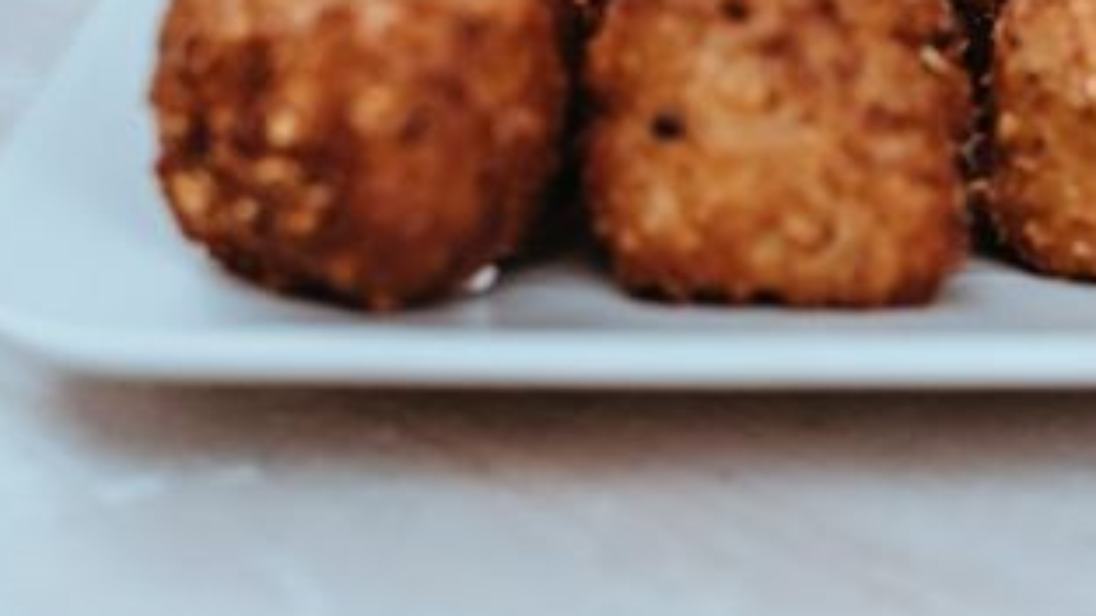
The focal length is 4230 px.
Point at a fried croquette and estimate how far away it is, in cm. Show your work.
Position in the image: (355, 120)
Edges: (152, 89), (562, 145)
Span in the image = sqrt((562 - 152)**2 + (145 - 89)**2) = 414 px
Physical span ~ 3.6 cm
Depth = focal length * physical span / span in the image = 4230 * 3.6 / 414 = 36.8 cm
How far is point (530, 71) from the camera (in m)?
0.38
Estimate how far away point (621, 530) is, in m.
0.36
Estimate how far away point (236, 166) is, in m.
0.37
